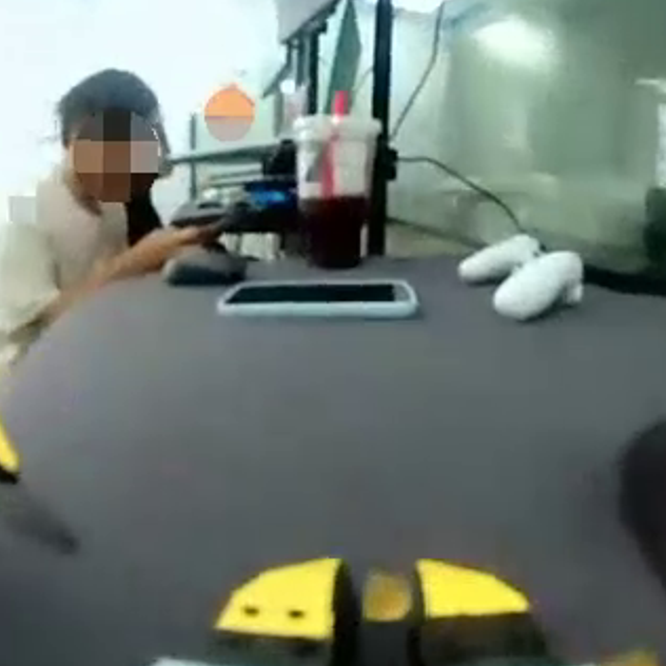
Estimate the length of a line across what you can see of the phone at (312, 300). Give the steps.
Real size: about 17.3 cm
Opposite edges: (220, 300), (416, 300)
Apparent size = 416 - 220 = 196 px
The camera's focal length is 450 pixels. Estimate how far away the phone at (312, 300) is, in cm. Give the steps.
Depth = focal length * real size / apparent size = 450 * 17.3 / 196 = 39.7 cm
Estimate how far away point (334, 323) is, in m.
0.343
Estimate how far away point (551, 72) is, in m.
0.660
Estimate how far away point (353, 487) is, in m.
0.166
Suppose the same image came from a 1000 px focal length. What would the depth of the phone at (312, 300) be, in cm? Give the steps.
Depth = focal length * real size / apparent size = 1000 * 17.3 / 196 = 88.3 cm
